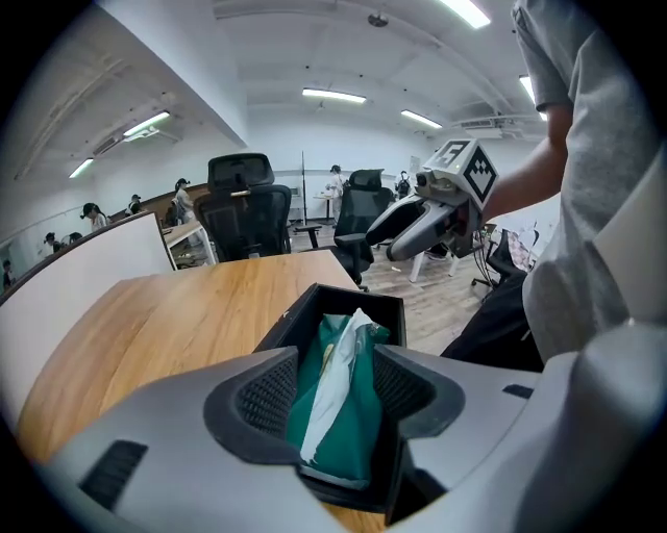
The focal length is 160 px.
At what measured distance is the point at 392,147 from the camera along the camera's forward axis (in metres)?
3.895

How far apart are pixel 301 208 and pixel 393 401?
442.9 cm

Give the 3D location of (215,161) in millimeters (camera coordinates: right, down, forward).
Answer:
(-558, -503, 554)

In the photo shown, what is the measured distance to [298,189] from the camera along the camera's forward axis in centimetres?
383.7

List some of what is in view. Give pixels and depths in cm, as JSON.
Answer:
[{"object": "tissues", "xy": [337, 401], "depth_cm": 8.9}]

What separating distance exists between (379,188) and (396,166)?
4.355m

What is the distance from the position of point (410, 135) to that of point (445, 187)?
5.964 metres

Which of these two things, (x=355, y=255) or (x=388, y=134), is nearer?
(x=355, y=255)

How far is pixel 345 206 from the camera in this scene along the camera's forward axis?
4.497 feet

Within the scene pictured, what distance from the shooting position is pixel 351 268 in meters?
1.123

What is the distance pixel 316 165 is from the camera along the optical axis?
12.018 feet

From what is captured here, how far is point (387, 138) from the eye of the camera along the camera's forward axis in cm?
373.7

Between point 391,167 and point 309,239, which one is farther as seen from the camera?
point 391,167

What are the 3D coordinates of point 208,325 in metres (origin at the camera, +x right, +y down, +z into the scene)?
(-0.250, 0.115, 0.257)

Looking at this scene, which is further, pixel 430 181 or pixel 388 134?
pixel 388 134

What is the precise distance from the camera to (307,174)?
3745 millimetres

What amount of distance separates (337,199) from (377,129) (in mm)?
2533

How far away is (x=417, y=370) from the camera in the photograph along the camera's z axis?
70 mm
